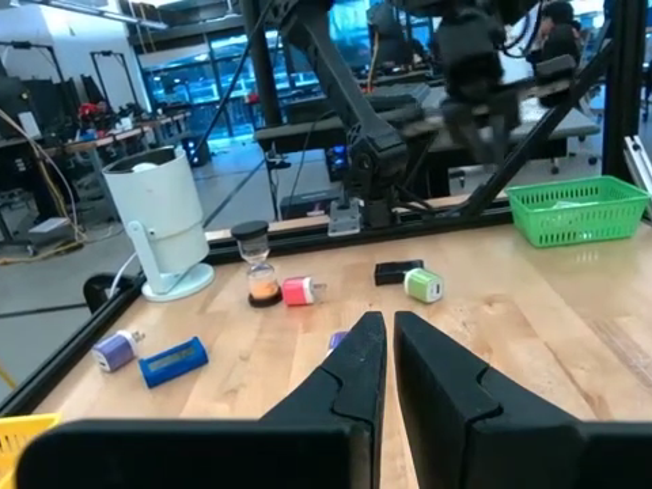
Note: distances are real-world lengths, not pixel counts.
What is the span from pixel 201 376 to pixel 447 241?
1.248 ft

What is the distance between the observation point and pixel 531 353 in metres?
0.38

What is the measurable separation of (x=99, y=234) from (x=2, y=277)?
81.2 centimetres

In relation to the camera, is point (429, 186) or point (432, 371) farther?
point (429, 186)

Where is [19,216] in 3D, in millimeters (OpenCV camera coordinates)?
(-2650, -240, 3899)

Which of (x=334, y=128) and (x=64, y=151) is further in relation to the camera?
(x=64, y=151)

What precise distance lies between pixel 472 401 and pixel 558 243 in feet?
1.85

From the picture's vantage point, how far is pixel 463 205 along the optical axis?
670 millimetres

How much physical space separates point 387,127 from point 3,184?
4.08 metres

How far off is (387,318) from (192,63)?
4.62m

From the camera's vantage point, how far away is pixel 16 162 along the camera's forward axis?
3641 mm

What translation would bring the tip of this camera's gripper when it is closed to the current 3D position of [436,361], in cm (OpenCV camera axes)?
(0.5, 0.0, -3.3)

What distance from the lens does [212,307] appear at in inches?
22.26

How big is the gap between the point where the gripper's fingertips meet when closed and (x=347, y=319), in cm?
38.1

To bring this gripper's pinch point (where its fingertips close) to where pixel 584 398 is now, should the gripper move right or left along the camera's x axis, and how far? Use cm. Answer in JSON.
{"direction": "right", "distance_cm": 18.0}

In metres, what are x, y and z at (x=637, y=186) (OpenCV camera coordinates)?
(0.427, -0.079, 0.581)

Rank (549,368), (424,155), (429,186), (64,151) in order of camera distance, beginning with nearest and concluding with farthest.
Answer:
(549,368), (424,155), (429,186), (64,151)

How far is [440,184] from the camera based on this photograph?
100.6cm

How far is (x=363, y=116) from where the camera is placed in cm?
63.3

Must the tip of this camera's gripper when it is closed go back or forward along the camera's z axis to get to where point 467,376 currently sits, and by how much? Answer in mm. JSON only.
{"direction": "back", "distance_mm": 40}

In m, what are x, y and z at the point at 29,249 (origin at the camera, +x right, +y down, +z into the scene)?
(-2.414, 0.040, 3.661)

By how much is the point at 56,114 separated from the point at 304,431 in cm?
455.9

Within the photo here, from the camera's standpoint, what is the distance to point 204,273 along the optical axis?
0.65 m

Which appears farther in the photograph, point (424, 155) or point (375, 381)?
point (424, 155)

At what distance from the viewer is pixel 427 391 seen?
7.6 centimetres

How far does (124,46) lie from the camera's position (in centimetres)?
453.5

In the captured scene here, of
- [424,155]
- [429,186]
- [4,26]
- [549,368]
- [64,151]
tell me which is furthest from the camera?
[4,26]
